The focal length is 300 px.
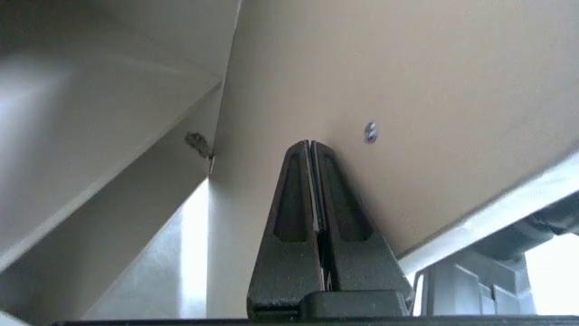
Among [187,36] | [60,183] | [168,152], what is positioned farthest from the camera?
[168,152]

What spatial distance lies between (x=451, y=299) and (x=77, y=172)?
1.491ft

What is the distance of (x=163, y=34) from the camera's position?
1.656 feet

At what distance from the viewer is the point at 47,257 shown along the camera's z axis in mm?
515

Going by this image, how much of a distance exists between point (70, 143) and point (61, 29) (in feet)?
0.72

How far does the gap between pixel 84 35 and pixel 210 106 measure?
0.733ft

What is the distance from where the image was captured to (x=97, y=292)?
1.729 ft

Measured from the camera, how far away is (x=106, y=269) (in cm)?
55.0

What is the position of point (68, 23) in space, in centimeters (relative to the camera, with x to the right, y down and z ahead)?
(-34.9, -22.5, 46.3)

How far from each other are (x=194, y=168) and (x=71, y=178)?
386mm

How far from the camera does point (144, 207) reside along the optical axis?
2.108ft

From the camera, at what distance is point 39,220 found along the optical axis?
11.95 inches

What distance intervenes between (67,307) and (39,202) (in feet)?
0.94

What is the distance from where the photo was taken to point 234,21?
453 millimetres

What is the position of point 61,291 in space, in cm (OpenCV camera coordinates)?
(-38.9, 21.1, 50.0)

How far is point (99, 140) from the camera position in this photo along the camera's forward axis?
1.252 feet

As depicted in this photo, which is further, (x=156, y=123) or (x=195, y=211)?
(x=195, y=211)

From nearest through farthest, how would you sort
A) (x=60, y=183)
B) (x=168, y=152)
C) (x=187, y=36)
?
1. (x=60, y=183)
2. (x=187, y=36)
3. (x=168, y=152)

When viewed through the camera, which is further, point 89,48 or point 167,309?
point 167,309

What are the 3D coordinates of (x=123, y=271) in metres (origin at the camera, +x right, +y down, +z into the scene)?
(-0.318, 0.200, 0.564)

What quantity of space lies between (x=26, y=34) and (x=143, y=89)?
17.1 centimetres

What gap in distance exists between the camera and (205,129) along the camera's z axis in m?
0.63

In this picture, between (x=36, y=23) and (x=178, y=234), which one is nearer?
(x=36, y=23)
